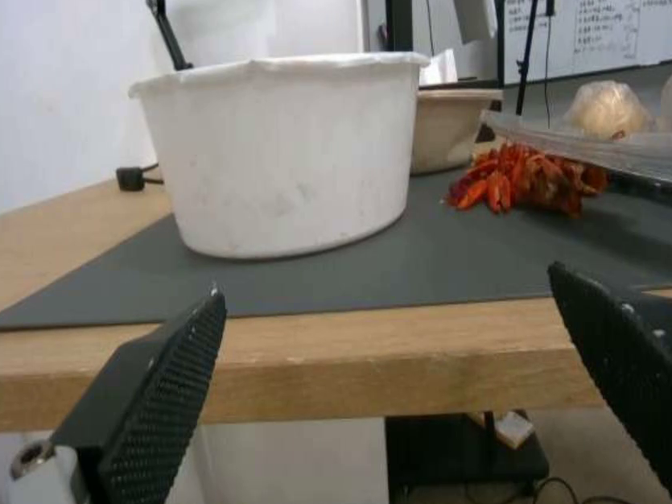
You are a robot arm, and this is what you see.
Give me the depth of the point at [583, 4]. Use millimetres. 2225 millimetres
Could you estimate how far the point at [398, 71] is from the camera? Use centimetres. 25.8 centimetres
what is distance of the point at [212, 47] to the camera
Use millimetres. 800 millimetres
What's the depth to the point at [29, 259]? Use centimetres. 33.5 centimetres
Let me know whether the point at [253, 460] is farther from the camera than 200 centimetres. No
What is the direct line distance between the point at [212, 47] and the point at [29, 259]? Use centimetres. 56.2 centimetres
